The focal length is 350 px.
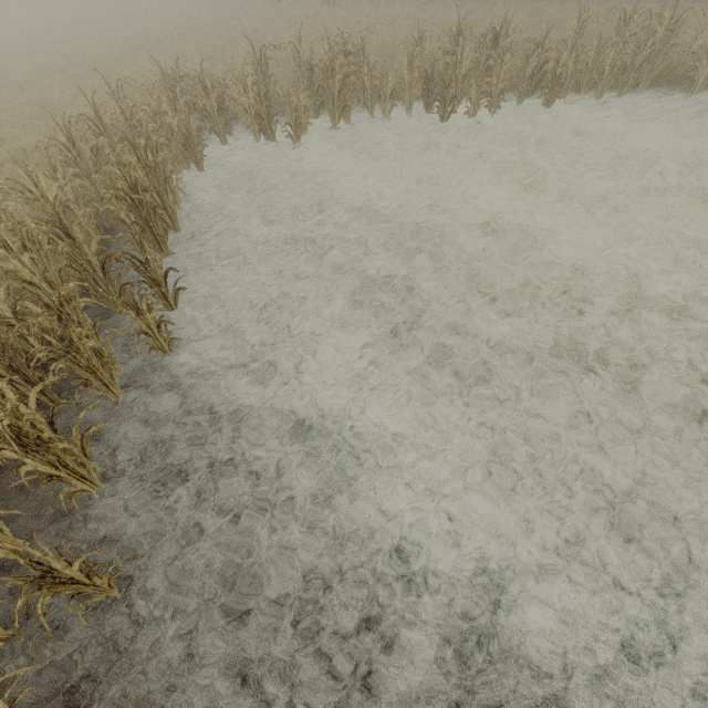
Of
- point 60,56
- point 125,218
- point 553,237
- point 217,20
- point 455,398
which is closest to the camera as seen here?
point 455,398

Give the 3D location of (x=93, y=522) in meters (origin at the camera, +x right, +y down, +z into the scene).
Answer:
(-2.80, 1.82, 3.81)

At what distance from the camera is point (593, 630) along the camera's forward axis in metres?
3.05

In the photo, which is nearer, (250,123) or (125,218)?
(125,218)

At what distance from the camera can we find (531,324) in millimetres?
5398

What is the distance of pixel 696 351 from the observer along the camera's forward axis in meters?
4.92

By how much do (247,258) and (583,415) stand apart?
6077 mm

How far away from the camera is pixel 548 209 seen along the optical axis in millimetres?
7461

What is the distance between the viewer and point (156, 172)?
6633 millimetres

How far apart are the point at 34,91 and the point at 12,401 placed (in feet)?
60.5

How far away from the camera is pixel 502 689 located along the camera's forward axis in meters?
2.84

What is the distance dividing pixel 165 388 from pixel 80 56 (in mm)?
25629

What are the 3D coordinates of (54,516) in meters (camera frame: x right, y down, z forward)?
(-3.27, 1.77, 3.87)

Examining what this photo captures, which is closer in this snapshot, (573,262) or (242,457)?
(242,457)

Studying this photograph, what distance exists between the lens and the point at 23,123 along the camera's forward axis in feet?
39.8

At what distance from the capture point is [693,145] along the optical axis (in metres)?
8.54

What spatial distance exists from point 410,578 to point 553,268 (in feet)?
18.1

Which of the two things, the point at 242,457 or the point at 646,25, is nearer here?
the point at 242,457

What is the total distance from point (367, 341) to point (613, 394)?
3294 mm

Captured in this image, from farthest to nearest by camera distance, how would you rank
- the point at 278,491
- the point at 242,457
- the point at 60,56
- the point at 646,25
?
the point at 60,56 > the point at 646,25 > the point at 242,457 > the point at 278,491

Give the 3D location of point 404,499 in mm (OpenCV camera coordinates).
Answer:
(543, 1569, 3818)

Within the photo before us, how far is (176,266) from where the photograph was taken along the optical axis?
677cm

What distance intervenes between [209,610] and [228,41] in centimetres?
2449
